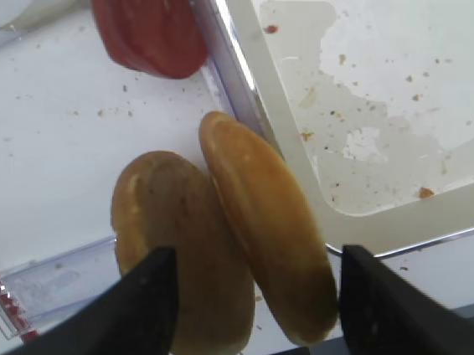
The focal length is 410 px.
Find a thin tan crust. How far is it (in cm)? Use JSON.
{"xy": [273, 223], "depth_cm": 11.3}
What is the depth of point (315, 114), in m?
0.187
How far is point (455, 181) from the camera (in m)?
0.194
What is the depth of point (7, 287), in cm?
23.5
